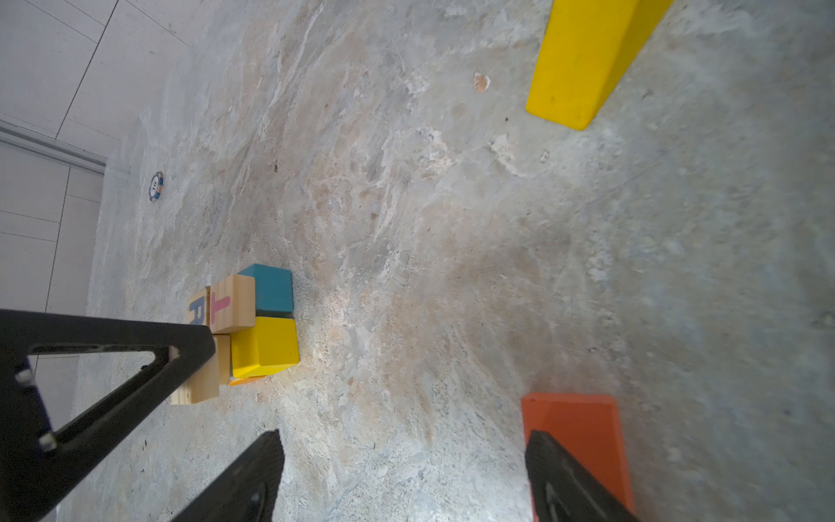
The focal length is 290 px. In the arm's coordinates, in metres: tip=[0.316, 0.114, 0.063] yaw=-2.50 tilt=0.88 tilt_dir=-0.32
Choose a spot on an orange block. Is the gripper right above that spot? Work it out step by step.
Orange block: pixel (581, 419)
Spot straight below the gripper: (462, 419)
Error right in the image ≈ 0.049 m
Error up in the image ≈ 0.007 m
Image right, in the arm's axes = (cos(yaw), sin(yaw)) = (cos(-2.50), sin(-2.50)) = (-0.801, -0.598)
Image up, in the arm's axes = (-sin(yaw), cos(yaw)) = (0.598, -0.801)
Move = error right * image right + error up * image up = 0.049 * (-0.801, -0.598) + 0.007 * (0.598, -0.801) = (-0.035, -0.035) m
New position = tip + move = (0.316, 0.114) + (-0.035, -0.035) = (0.281, 0.079) m
Distance to move = sqrt((-0.035)^2 + (-0.035)^2) = 0.049 m
Lined up (within 0.02 m)? 0.049 >= 0.02, so no
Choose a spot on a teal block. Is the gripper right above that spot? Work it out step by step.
Teal block: pixel (274, 279)
Spot straight below the gripper: (462, 419)
Error right in the image ≈ -0.127 m
Error up in the image ≈ 0.074 m
Image right, in the arm's axes = (cos(yaw), sin(yaw)) = (cos(-2.50), sin(-2.50)) = (-0.801, -0.598)
Image up, in the arm's axes = (-sin(yaw), cos(yaw)) = (0.598, -0.801)
Move = error right * image right + error up * image up = -0.127 * (-0.801, -0.598) + 0.074 * (0.598, -0.801) = (0.146, 0.017) m
New position = tip + move = (0.316, 0.114) + (0.146, 0.017) = (0.462, 0.131) m
Distance to move = sqrt(0.146^2 + 0.017^2) = 0.147 m
Lined up (within 0.02 m)? 0.147 >= 0.02, so no
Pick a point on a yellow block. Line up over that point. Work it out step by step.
Yellow block: pixel (598, 33)
Spot straight below the gripper: (462, 419)
Error right in the image ≈ 0.070 m
Error up in the image ≈ 0.130 m
Image right, in the arm's axes = (cos(yaw), sin(yaw)) = (cos(-2.50), sin(-2.50)) = (-0.801, -0.598)
Image up, in the arm's axes = (-sin(yaw), cos(yaw)) = (0.598, -0.801)
Move = error right * image right + error up * image up = 0.070 * (-0.801, -0.598) + 0.130 * (0.598, -0.801) = (0.022, -0.146) m
New position = tip + move = (0.316, 0.114) + (0.022, -0.146) = (0.338, -0.032) m
Distance to move = sqrt(0.022^2 + (-0.146)^2) = 0.148 m
Lined up before moving (within 0.02 m)? 0.148 >= 0.02, so no
